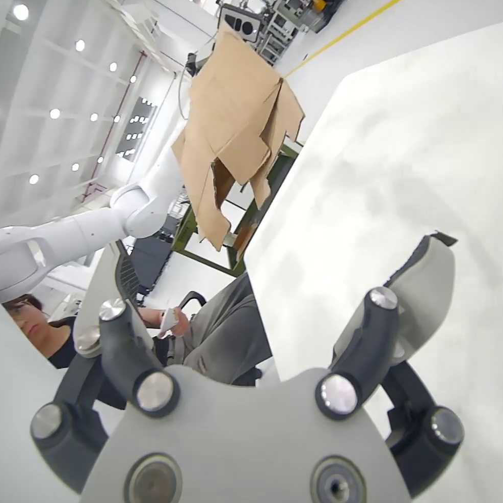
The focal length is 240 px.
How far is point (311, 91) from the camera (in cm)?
244.6
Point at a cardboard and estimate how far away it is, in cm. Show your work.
Pixel: (243, 108)
Endpoints: (194, 213), (266, 62)
Size in pixels = sqrt((266 - 194)^2 + (213 - 62)^2) = 167 px
True size: about 15.0 cm
Depth = focal length * true size / size in pixels = 240 * 15.0 / 167 = 21.6 cm
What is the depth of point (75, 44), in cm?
374.5
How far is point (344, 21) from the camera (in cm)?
247.3
